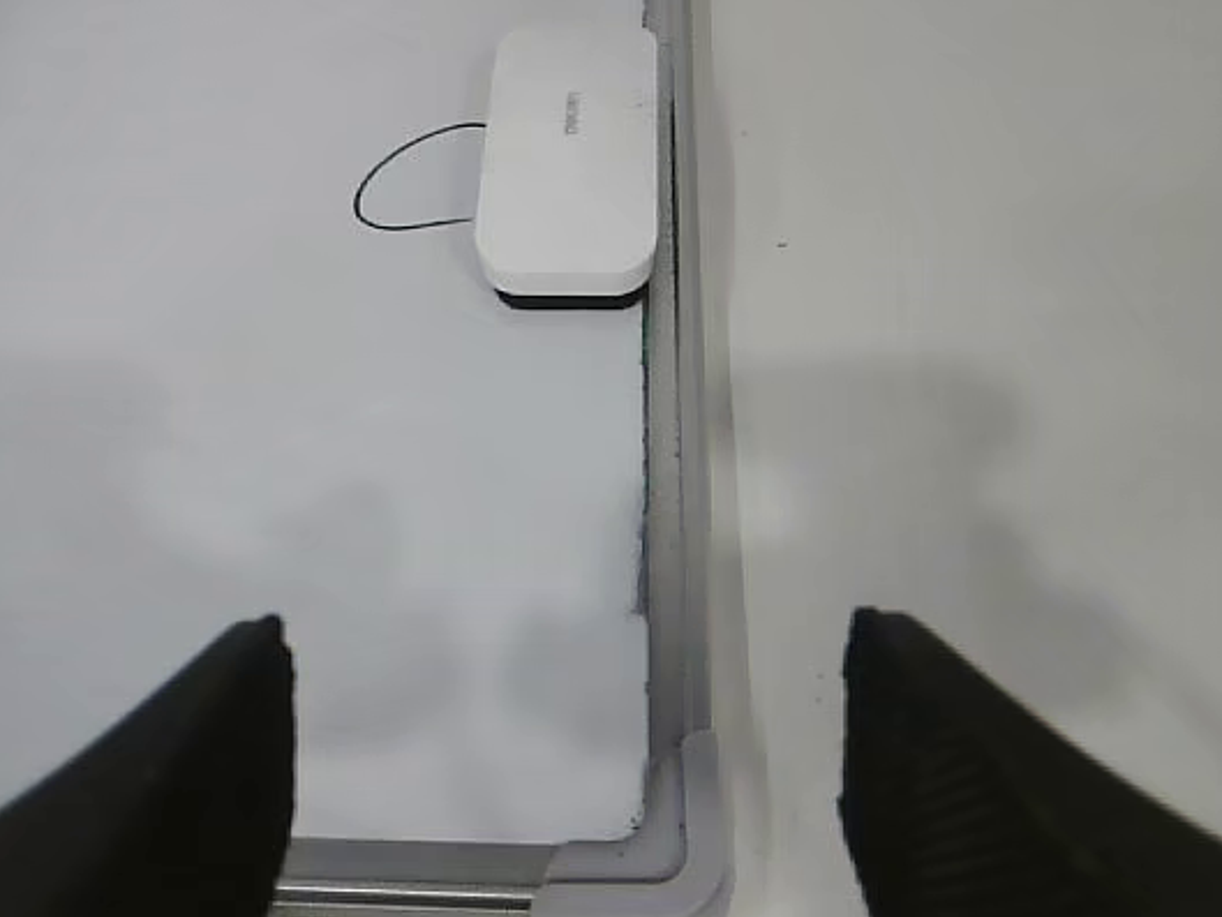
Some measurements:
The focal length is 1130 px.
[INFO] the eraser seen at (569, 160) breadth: 6.2 centimeters.
